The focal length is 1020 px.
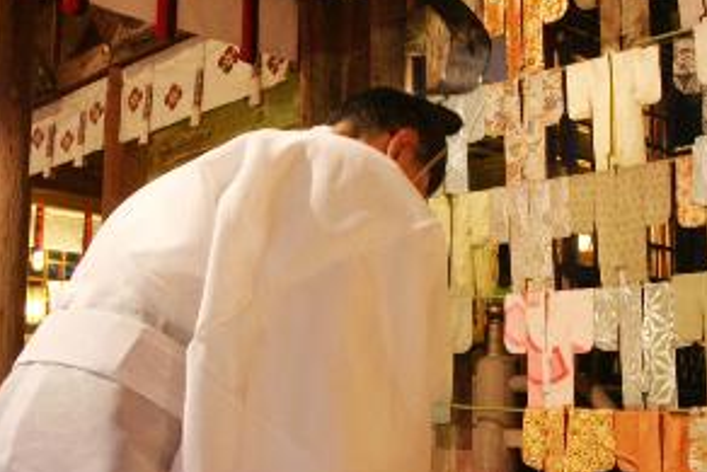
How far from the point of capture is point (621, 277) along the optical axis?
213 inches

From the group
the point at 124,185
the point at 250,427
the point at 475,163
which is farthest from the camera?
the point at 124,185

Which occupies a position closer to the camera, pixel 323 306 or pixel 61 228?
pixel 323 306

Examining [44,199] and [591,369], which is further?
[44,199]

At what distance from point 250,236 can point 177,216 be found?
0.55ft

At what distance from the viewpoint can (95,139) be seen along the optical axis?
975 centimetres

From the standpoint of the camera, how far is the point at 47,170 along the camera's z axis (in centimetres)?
1046

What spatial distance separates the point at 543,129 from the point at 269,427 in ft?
14.9

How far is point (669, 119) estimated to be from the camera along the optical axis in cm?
644

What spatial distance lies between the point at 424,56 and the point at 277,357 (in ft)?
17.8

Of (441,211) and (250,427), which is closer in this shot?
(250,427)

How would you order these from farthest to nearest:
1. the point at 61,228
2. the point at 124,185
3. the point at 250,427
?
the point at 61,228, the point at 124,185, the point at 250,427

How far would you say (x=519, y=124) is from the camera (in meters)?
6.02

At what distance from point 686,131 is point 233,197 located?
5.64 metres

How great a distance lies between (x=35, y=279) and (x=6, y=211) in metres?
5.81

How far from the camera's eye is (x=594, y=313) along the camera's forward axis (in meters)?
5.44

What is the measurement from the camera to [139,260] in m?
1.80

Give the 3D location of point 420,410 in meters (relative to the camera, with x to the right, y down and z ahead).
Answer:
(0.12, 0.30, 1.78)

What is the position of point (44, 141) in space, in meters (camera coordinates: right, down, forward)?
(-3.10, -0.95, 10.46)

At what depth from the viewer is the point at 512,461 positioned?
19.7 feet

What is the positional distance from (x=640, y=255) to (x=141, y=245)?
13.1 feet

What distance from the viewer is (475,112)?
6.29 meters

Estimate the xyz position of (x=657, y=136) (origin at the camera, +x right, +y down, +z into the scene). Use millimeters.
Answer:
(1974, -644, 6584)
